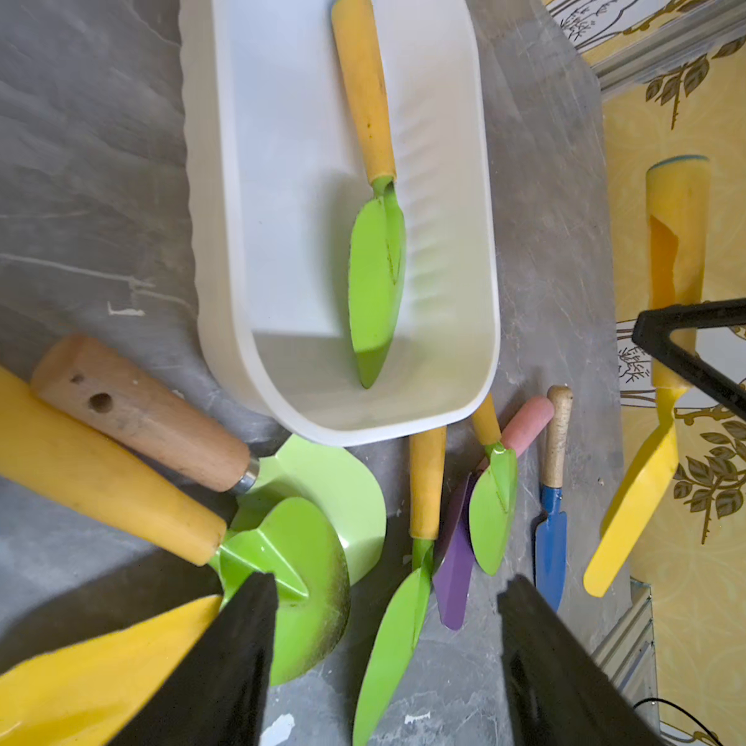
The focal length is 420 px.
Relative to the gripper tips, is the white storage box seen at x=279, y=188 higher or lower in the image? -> higher
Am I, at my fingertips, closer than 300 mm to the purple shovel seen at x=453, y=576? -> yes
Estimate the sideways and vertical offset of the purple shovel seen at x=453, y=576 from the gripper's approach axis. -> right: 51 mm / down: 159 mm
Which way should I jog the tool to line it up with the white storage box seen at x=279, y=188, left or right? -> left
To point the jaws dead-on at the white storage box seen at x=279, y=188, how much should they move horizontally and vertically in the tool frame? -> left: 52 mm / up: 66 mm
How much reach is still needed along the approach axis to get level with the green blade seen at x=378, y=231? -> 165 mm
